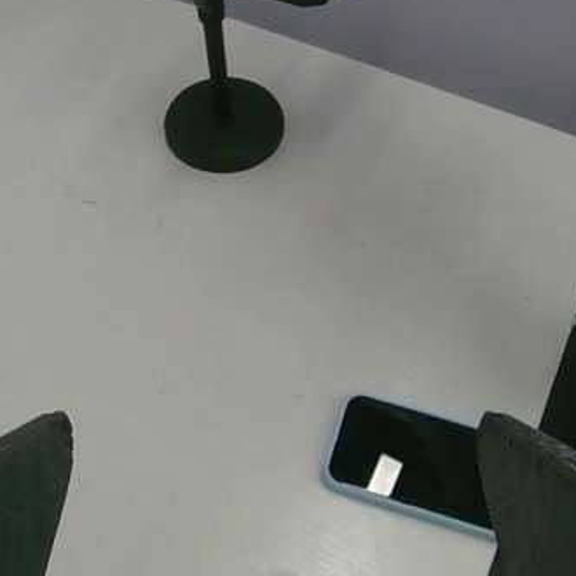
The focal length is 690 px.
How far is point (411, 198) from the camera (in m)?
0.61
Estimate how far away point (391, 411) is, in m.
0.49
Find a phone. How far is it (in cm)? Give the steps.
Location: (404, 459)
Opposite edges: (406, 514), (435, 417)
Size in pixels = sqrt((435 - 406)^2 + (514 - 417)^2) = 101 px
Physical size ≈ 7.3 cm
Distance = focal length * physical size / size in pixels = 690 * 7.3 / 101 = 49.9 cm
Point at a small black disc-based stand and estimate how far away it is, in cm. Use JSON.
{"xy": [226, 124], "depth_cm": 62.8}
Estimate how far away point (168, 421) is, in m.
0.49
